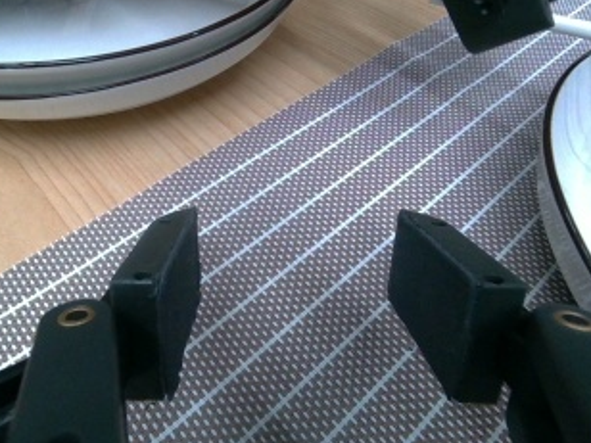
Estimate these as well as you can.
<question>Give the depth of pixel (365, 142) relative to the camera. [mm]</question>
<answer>~153 mm.</answer>
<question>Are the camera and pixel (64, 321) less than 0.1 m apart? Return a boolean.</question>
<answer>True</answer>
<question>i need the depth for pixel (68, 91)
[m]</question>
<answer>~0.11 m.</answer>
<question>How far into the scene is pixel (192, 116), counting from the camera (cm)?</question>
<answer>~15 cm.</answer>
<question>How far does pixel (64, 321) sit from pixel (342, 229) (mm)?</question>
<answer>~88 mm.</answer>
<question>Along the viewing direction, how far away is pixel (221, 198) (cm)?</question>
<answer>~13 cm.</answer>
